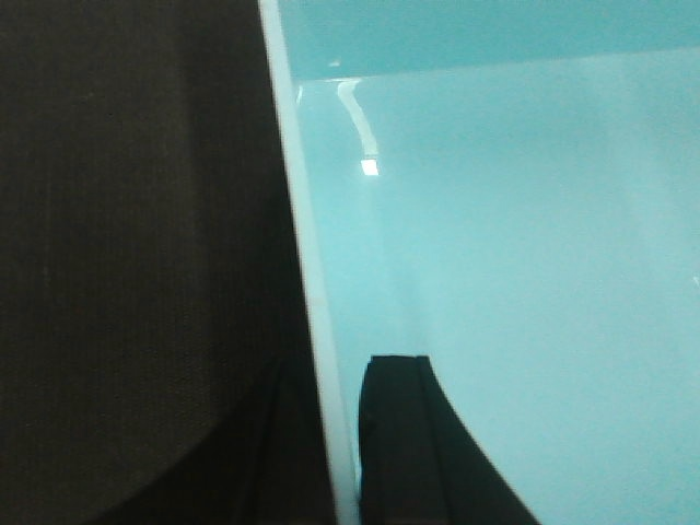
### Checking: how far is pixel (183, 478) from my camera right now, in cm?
7 cm

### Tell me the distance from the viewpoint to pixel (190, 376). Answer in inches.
8 in

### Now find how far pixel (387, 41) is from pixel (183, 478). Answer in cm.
18 cm

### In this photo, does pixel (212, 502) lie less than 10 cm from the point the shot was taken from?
yes

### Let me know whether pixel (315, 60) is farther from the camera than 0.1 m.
yes

